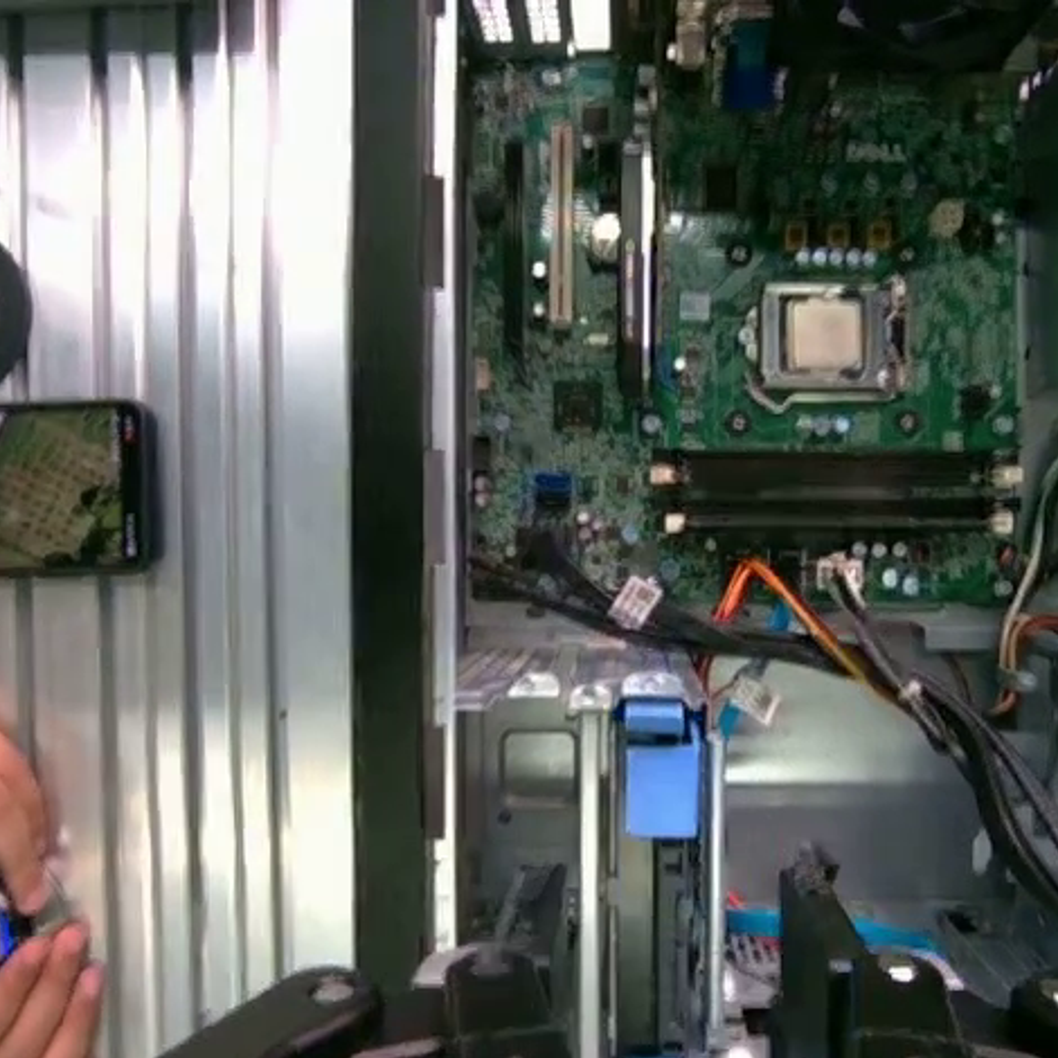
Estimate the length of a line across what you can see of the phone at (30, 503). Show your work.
Actual size ≈ 7.8 cm
Opposite edges: (30, 404), (30, 575)
Size in pixels = 575 - 404 = 171 px
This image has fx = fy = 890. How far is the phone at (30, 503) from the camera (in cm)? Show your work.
Depth = focal length × actual size / size in pixels = 890 × 7.8 / 171 = 40.6 cm
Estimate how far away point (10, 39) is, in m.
0.414
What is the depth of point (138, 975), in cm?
41.7
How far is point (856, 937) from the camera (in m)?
0.117
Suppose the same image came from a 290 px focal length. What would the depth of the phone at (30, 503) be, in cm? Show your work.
Depth = focal length × actual size / size in pixels = 290 × 7.8 / 171 = 13.2 cm
